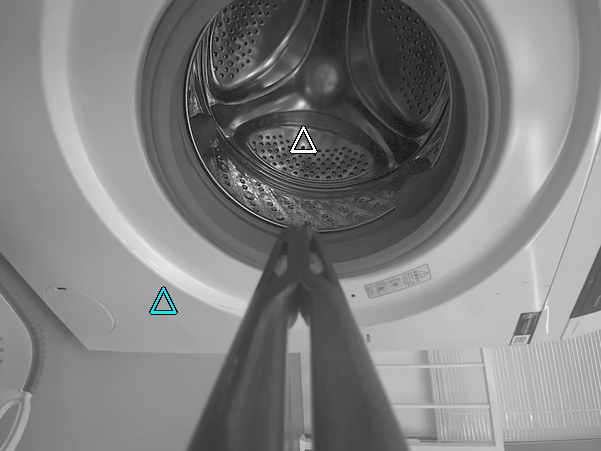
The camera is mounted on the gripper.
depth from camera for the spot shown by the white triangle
68.4 centimeters
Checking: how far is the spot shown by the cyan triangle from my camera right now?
42.6 centimeters
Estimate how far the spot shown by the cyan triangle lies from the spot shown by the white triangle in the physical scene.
43.8 centimeters
